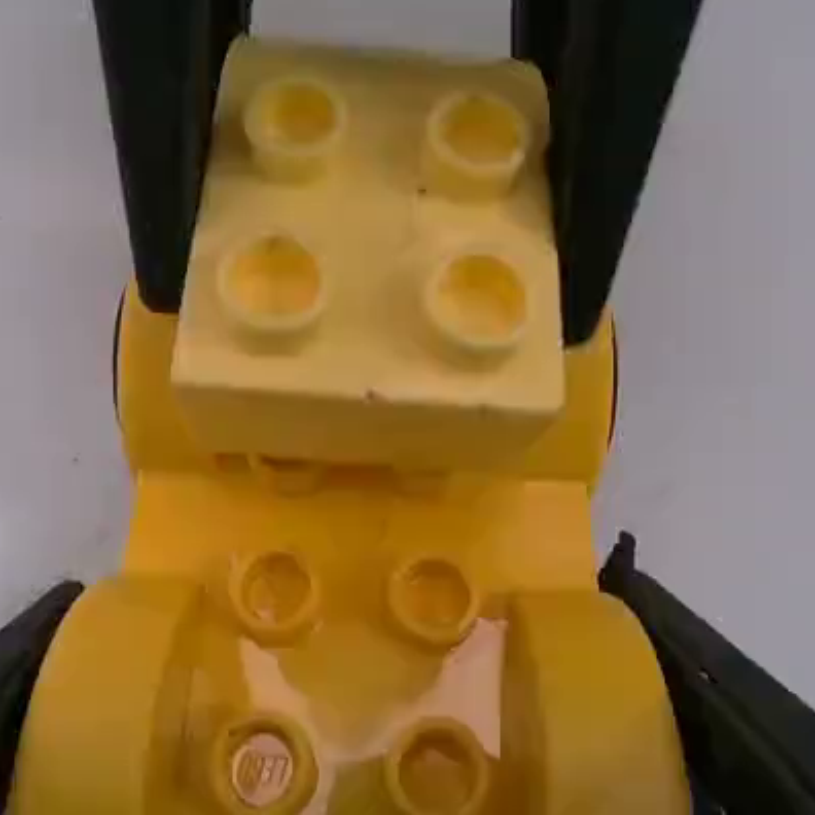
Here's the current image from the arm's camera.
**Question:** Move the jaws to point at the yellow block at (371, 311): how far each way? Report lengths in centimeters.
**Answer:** 0.2 cm to the right, 4.4 cm up

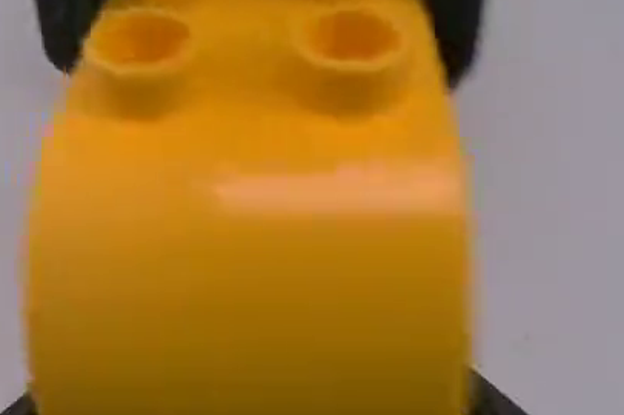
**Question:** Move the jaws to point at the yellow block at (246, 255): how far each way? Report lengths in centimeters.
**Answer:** 0.1 cm to the left, 4.8 cm up

